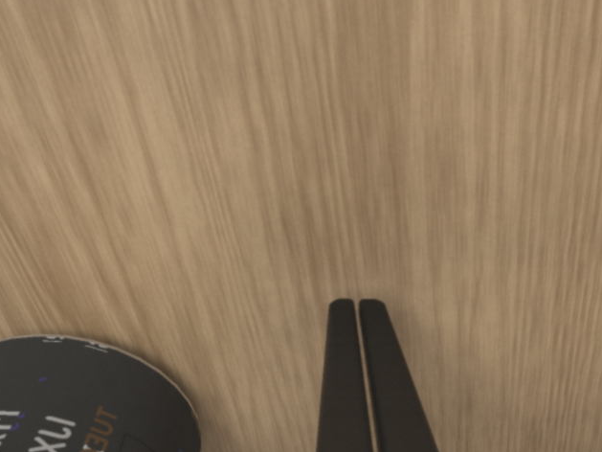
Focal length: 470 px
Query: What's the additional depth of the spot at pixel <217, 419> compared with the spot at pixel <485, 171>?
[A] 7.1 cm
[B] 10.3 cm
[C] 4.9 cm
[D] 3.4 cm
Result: D
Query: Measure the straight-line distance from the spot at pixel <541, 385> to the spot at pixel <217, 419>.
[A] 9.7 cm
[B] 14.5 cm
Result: A
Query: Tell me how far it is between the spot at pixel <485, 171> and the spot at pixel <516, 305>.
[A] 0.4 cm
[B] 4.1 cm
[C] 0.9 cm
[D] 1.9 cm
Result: B
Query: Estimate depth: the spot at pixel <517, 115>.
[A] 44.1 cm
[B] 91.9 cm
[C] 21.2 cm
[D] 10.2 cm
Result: D
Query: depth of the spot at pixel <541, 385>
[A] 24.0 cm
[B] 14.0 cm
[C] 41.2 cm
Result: B
